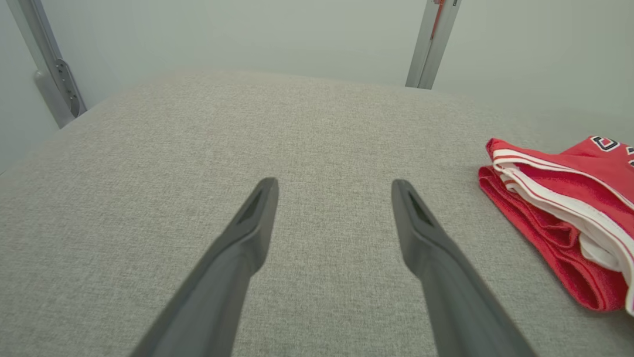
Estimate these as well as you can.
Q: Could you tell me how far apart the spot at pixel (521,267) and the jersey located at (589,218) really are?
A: 5.9 centimetres
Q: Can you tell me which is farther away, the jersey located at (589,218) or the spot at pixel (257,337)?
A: the jersey located at (589,218)
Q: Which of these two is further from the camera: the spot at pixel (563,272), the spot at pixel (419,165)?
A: the spot at pixel (419,165)
